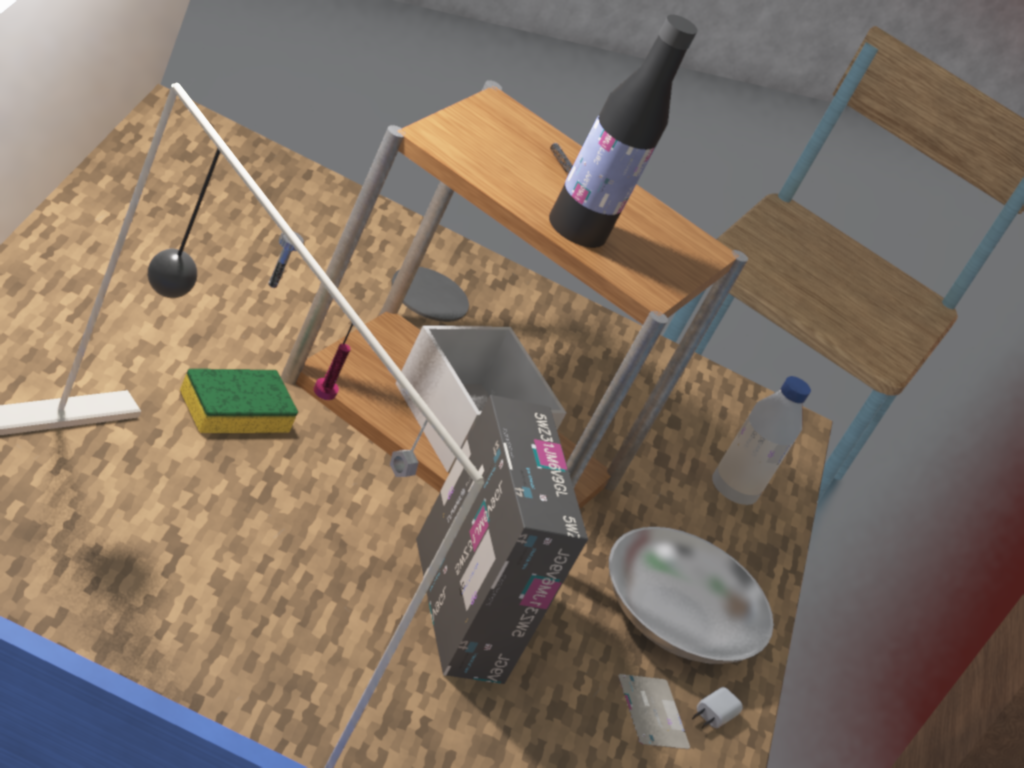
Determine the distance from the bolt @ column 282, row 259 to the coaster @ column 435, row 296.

approximately 0.70 m

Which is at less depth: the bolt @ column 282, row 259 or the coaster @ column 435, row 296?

the bolt

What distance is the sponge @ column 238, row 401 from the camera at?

approximately 2.01 m

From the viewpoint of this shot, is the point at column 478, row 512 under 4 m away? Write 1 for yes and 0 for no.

1

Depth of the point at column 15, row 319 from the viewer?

approximately 2.02 m

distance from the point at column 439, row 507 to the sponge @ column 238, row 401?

approximately 0.23 m

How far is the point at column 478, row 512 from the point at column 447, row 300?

approximately 0.52 m

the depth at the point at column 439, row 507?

approximately 1.96 m

